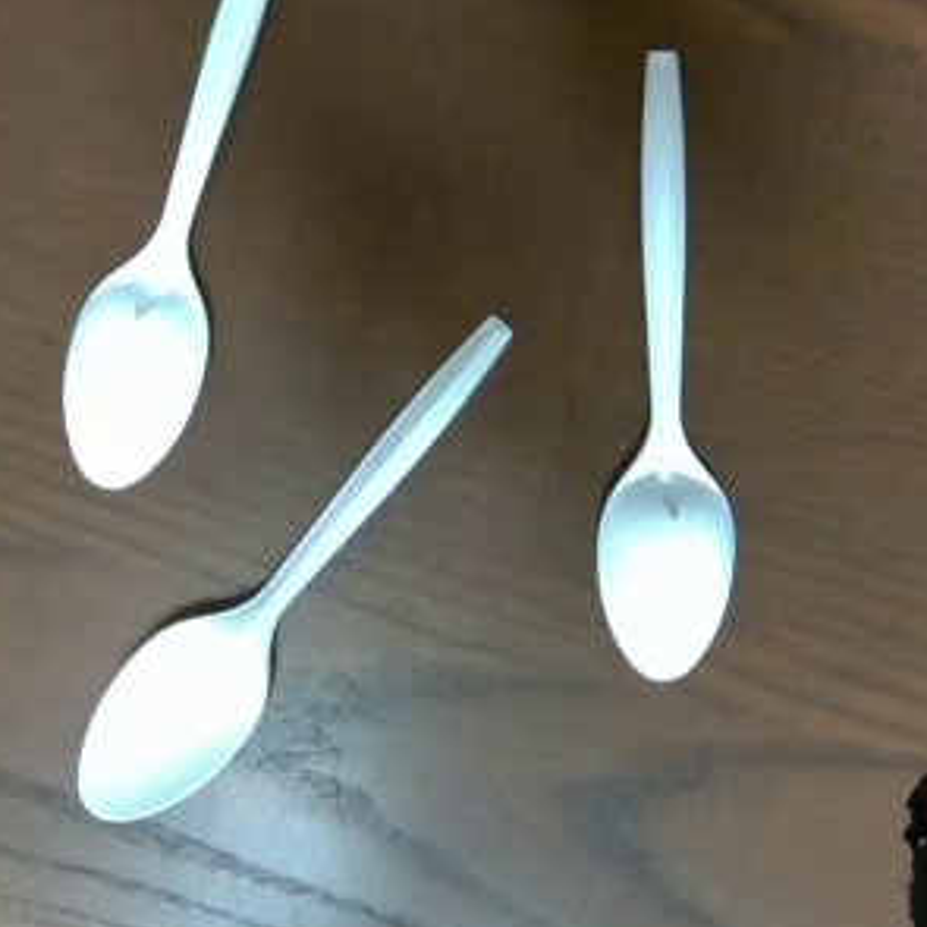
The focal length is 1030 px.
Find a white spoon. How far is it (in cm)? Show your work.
Position in the image: (667, 520)
Edge pixels: (666, 54), (666, 680)
Span in pixels = 680 - 54 = 626 px
True span ≈ 17.0 cm
Depth = focal length * true span / span in pixels = 1030 * 17.0 / 626 = 28.0 cm
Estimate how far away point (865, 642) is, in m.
0.284
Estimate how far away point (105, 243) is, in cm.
27.6
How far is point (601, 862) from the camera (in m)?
0.288
